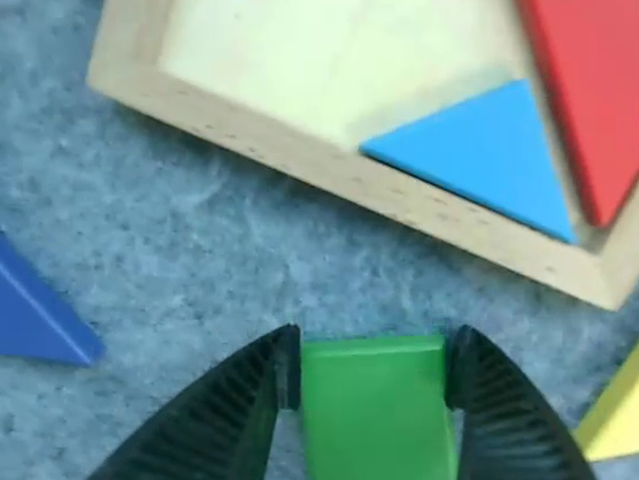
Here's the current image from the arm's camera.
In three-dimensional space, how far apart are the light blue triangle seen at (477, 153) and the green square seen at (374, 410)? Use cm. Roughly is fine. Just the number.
6
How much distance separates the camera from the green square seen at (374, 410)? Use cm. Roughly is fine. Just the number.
11
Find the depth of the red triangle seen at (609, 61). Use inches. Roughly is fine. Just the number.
4
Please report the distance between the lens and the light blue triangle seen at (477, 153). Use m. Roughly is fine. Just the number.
0.10
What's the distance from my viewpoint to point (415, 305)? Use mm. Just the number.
118
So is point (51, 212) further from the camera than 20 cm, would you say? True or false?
False
